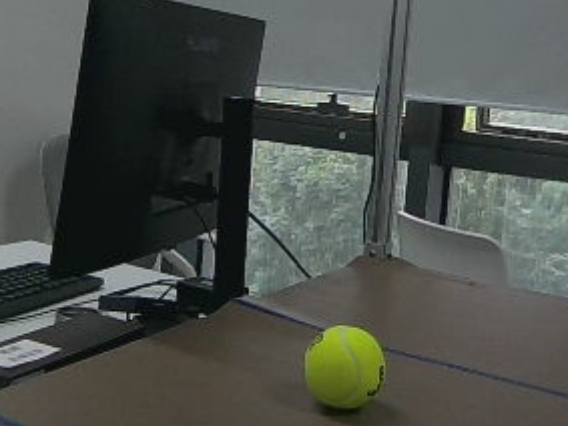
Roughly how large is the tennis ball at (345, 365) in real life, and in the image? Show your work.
Physical size ~ 6.6 cm
Edges: (345, 326), (345, 408)
Apparent size = 408 - 326 = 82 px
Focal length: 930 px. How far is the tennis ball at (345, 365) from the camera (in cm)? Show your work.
Depth = focal length * physical size / apparent size = 930 * 6.6 / 82 = 74.9 cm
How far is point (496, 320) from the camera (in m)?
1.092
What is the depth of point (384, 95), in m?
1.381
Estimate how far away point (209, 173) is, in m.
1.283
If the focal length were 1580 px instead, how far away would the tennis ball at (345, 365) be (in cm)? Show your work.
Depth = focal length * physical size / apparent size = 1580 * 6.6 / 82 = 127.2 cm
